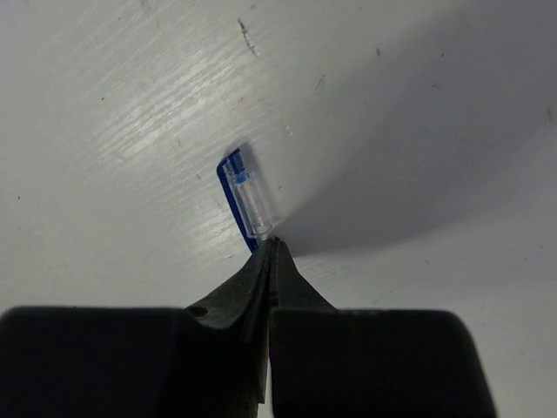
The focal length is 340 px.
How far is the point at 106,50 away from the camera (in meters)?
0.120

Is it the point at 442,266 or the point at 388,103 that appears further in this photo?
the point at 442,266

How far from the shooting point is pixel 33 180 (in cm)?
15.2

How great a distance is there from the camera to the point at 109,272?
173mm

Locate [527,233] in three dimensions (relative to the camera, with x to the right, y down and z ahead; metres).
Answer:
(0.094, 0.010, 0.132)

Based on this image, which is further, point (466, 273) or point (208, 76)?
point (466, 273)

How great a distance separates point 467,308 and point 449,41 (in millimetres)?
113

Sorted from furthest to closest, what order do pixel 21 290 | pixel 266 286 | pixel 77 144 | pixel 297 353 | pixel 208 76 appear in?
pixel 21 290, pixel 77 144, pixel 208 76, pixel 266 286, pixel 297 353

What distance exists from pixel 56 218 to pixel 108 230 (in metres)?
0.026

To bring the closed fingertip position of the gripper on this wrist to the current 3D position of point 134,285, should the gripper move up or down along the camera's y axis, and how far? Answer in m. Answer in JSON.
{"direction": "down", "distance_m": 0.021}

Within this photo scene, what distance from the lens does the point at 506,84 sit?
108 mm

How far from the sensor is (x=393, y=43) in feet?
0.352

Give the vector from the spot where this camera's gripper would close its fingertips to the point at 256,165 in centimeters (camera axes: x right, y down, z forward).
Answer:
(-0.6, -3.5, -1.6)

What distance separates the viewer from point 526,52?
0.339 feet

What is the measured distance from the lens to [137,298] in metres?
0.179

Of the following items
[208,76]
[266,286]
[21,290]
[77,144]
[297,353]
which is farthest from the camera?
[21,290]

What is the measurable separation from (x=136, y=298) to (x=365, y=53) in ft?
0.519

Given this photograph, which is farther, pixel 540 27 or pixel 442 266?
pixel 442 266

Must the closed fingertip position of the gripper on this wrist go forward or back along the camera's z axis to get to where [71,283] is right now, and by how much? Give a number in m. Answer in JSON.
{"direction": "forward", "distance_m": 0.031}

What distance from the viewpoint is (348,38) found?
0.355 feet

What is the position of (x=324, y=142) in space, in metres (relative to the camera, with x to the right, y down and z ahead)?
(0.014, -0.024, 0.125)

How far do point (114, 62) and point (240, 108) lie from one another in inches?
1.90

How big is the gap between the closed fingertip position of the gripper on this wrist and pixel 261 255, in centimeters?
2.7

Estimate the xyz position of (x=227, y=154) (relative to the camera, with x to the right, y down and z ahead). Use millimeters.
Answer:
(-22, -20, 133)

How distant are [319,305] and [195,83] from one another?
0.291 ft

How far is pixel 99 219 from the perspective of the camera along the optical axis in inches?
6.18

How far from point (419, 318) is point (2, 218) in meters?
0.201
